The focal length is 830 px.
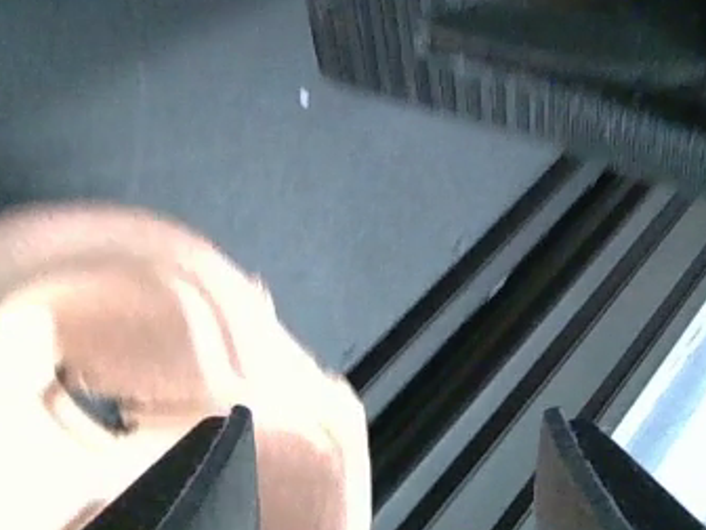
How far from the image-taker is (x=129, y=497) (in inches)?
2.90

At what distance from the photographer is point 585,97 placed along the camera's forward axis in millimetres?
113

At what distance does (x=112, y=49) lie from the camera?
7.03 inches

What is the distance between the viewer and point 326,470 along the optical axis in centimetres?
17.0

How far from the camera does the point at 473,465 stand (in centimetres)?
25.7

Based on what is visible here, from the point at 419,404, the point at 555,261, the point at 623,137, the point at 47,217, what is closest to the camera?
the point at 623,137

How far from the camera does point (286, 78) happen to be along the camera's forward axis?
0.673 feet

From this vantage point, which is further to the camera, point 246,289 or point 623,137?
point 246,289

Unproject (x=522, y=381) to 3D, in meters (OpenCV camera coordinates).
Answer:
(0.054, 0.037, 0.265)

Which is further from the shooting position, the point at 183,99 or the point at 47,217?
the point at 183,99

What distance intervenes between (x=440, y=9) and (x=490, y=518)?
0.195 m

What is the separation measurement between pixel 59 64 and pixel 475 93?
9.9 cm

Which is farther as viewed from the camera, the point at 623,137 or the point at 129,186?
the point at 129,186

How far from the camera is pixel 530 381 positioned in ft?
0.881

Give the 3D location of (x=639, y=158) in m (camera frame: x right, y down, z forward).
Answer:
(0.041, -0.015, 0.116)

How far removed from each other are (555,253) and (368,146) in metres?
0.085

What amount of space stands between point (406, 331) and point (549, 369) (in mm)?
64

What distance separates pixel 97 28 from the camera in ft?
0.578

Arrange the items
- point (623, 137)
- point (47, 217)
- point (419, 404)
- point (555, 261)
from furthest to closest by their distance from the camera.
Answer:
point (555, 261) → point (419, 404) → point (47, 217) → point (623, 137)

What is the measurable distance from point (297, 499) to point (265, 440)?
0.049ft

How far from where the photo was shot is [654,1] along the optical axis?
12.8 cm

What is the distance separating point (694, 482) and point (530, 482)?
99 millimetres

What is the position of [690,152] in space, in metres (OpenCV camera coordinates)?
(0.048, -0.016, 0.113)
